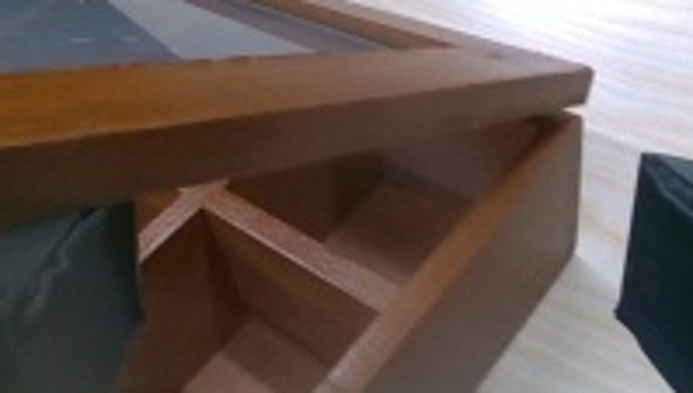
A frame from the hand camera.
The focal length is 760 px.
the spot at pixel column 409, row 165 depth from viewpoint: 0.24 m
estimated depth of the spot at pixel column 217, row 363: 0.21 m
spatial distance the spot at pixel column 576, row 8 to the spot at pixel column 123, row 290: 0.25 m
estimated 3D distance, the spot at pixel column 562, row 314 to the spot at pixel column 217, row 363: 0.09 m
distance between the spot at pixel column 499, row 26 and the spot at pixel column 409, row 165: 0.09 m
